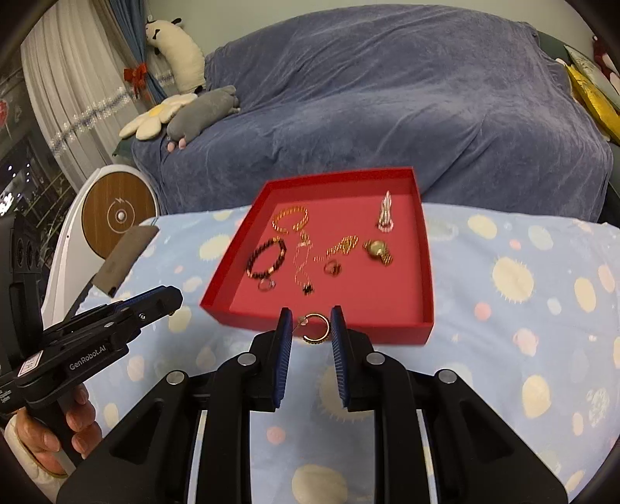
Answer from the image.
camera distance difference the point at [276, 137] vs the point at [293, 193] (cm): 37.2
distance from camera to the point at [487, 120] (cm): 50.7
larger camera distance the point at [173, 97] or the point at [373, 235]: point at [173, 97]
the point at [333, 382] or the point at [469, 168] nearer camera: point at [333, 382]
